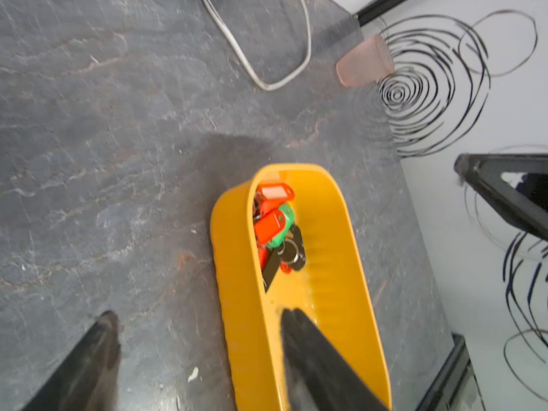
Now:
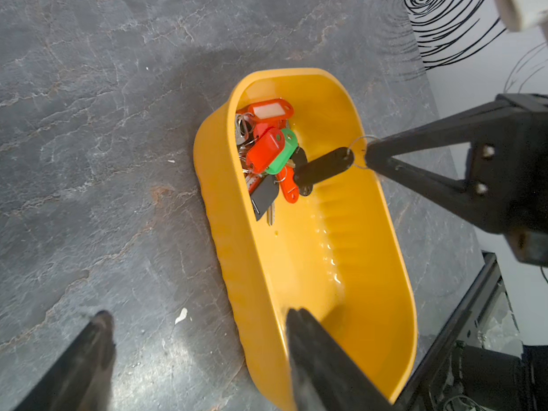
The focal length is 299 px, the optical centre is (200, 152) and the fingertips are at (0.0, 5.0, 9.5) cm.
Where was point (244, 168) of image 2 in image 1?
[255, 240]
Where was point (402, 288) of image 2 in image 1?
[377, 363]
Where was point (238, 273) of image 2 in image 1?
[240, 334]
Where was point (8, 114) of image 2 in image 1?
[76, 185]
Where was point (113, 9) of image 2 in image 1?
[158, 102]
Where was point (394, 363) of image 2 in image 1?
out of view
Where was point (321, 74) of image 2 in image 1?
[318, 171]
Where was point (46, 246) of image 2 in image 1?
[93, 301]
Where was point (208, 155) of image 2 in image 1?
[225, 228]
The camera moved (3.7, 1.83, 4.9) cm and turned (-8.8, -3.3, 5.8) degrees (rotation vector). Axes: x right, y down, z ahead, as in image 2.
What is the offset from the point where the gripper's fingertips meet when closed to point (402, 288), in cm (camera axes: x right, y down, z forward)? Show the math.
In image 1: (377, 363)
Lens distortion: small
With the camera's turn undone = (377, 363) rotated by (8.8, 3.3, -5.8) degrees = (402, 289)
Shift in y = 289 - 288 = 1 px, too small to triangulate
Depth by eye ≈ 26.1 cm
Right of the camera ≈ 17.6 cm
Down from the camera ≈ 11.1 cm
Offset = (right, down, depth) - fingertips = (17.6, 11.1, 26.1) - (0.0, 5.0, 9.5) = (17.6, 6.1, 16.6) cm
Between the fingers? no
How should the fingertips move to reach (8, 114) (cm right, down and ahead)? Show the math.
In image 1: (76, 185)
Lens distortion: small
With the camera's turn undone = (76, 185) rotated by (8.8, 3.3, -5.8) degrees = (98, 150)
Shift in x = 98 - 8 = 90 px
Pixels from centre = 98 - 200 = -102 px
Depth = (focal length × move right - pixels from centre × move ahead) / shift = (299 × 3.7 - (-102) × 4.9) / 90 = (1106.3 - (-499.8)) / 90 = 1606.1 / 90 = 17.8 cm
Right of the camera = (x - centre x) × depth / focal length = (8 - 200) × 17.8 / 299 = -11.4 cm
Down from the camera = (y - centre y) × depth / focal length = (114 - 152) × 17.8 / 299 = -2.3 cm
Offset = (right, down, depth) - fingertips = (-11.4, -2.3, 17.8) - (0.0, 5.0, 9.5) = (-11.4, -7.3, 8.3) cm
Between the fingers? no
